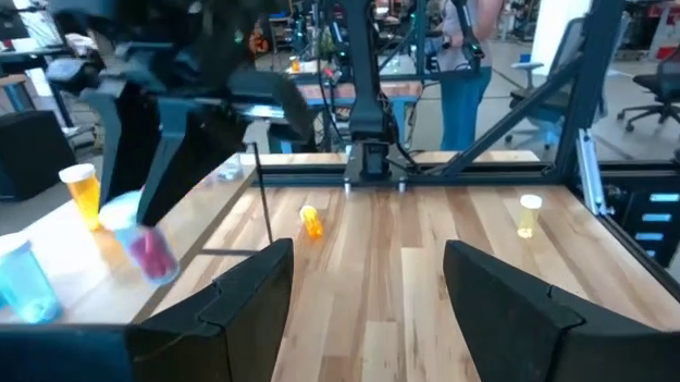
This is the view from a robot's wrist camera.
Along the viewing direction, how far away is the point at [646, 323]? (in cm)
38.1 cm
What is the distance between the camera and the point at [671, 26]? (in cm)
419.4 cm
How far away does the point at [429, 323] sit from the point where this was shot? (in cm)
40.5 cm
Depth-wise, which is further back, the point at [531, 262] or the point at [180, 169]?
the point at [531, 262]
Distance of the point at [657, 198] from the lens? (in cm)
64.6 cm
How far does the point at [236, 345] lie from the point of view of this shot? (in cm)
6.0 cm
